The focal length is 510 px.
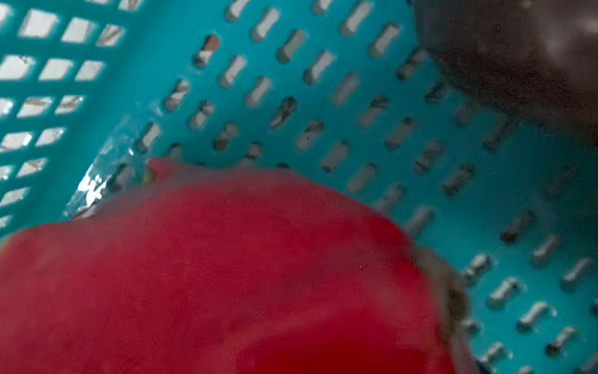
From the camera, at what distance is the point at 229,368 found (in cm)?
6.8

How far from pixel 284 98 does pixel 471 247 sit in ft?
0.202

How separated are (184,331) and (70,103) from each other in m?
0.082

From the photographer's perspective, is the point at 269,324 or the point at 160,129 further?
the point at 160,129

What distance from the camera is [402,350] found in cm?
7.6

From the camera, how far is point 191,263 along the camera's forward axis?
7.4cm

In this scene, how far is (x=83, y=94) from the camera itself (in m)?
0.126

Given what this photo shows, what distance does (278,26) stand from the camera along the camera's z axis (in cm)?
13.5

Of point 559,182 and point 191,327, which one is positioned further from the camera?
point 559,182

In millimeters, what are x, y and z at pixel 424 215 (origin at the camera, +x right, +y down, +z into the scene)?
(31, 6, 150)

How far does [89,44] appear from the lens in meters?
0.113

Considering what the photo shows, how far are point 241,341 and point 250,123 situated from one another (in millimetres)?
82

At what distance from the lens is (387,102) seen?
0.463ft

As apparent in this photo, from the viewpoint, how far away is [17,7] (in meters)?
0.084

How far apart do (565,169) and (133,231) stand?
0.370ft

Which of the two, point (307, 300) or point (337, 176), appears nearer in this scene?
point (307, 300)

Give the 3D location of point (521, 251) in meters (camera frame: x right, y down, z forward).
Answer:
(0.055, 0.014, 0.152)

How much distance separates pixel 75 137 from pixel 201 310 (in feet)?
0.292

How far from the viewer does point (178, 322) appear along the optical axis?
0.071 metres

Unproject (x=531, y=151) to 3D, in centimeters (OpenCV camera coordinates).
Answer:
(5.6, -1.0, 14.3)

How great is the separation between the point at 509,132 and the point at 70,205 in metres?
0.126
